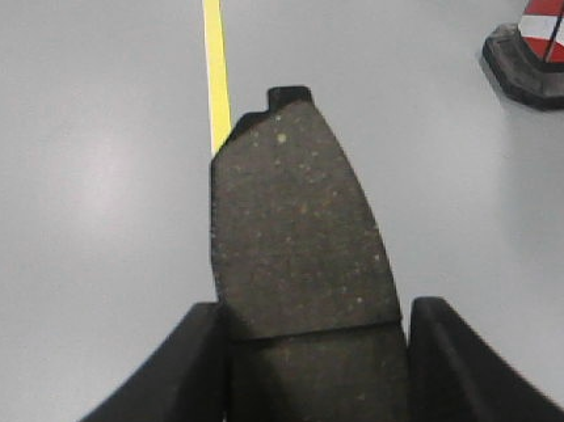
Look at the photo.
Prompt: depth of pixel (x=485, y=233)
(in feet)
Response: 4.7 feet

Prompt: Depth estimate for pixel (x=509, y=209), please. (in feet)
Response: 4.9 feet

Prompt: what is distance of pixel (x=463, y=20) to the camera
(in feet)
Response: 6.6 feet

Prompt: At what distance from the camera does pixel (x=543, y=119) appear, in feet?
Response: 5.6 feet

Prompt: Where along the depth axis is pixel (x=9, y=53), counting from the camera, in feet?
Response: 6.2 feet

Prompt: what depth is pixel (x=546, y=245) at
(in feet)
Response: 4.7 feet

